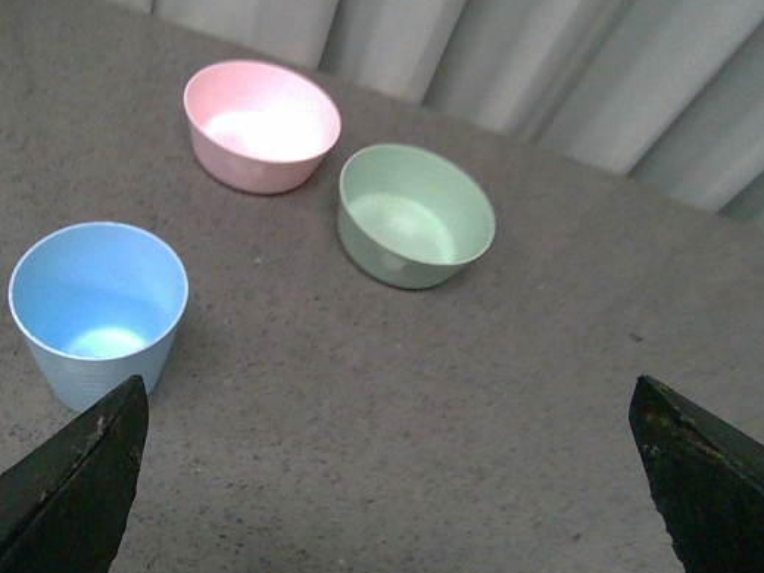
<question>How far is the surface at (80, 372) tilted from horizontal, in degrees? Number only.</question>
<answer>83</answer>
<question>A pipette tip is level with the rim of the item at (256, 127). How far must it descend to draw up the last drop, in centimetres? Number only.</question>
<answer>4.4</answer>
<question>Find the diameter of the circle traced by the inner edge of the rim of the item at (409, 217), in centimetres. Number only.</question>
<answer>10.9</answer>
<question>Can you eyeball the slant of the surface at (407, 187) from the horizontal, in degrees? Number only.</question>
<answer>66</answer>
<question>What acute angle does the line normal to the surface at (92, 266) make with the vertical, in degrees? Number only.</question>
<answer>83</answer>
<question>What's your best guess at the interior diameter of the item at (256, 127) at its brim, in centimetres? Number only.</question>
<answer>11.6</answer>
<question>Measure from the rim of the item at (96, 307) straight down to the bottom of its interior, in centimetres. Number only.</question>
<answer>7.7</answer>
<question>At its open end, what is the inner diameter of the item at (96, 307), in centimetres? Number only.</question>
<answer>7.2</answer>
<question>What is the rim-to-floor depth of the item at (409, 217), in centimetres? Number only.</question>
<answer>4.5</answer>
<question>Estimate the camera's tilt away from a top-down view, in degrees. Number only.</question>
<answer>43</answer>
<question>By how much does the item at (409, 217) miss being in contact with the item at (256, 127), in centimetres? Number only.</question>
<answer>1.8</answer>
